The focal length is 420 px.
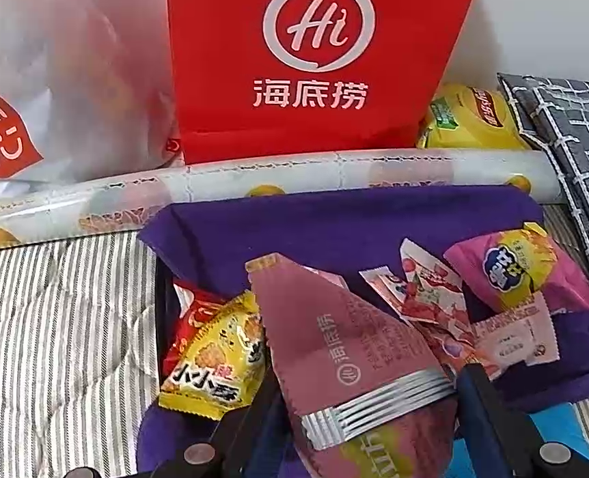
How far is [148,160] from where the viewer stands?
1.234 ft

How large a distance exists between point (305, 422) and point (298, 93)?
0.291 metres

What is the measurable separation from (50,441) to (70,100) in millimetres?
242

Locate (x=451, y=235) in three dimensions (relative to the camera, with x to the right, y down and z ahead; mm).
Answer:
(140, -4, 359)

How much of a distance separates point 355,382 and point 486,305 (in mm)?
258

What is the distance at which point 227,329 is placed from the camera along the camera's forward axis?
0.226 m

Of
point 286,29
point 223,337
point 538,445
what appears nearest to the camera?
point 538,445

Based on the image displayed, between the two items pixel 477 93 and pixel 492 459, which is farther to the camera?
pixel 477 93

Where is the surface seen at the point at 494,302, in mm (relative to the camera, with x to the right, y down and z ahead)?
(155, 49, 299)

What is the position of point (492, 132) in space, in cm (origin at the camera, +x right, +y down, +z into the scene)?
(21.5, -12.2, 42.0)

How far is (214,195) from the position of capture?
32.7 cm

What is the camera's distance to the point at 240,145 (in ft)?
1.216

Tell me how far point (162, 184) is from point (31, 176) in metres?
0.122

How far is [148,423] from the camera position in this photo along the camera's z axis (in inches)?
8.45

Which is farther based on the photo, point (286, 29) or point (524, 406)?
point (286, 29)

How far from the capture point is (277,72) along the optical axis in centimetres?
32.0

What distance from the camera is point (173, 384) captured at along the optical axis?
0.226 metres

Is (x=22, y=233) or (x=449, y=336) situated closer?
(x=449, y=336)

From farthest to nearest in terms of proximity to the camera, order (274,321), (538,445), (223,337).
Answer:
(223,337)
(274,321)
(538,445)

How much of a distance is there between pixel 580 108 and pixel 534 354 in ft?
1.103

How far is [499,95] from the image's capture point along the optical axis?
1.493ft

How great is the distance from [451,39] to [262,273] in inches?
11.20

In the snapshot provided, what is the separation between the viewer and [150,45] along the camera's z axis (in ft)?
1.185
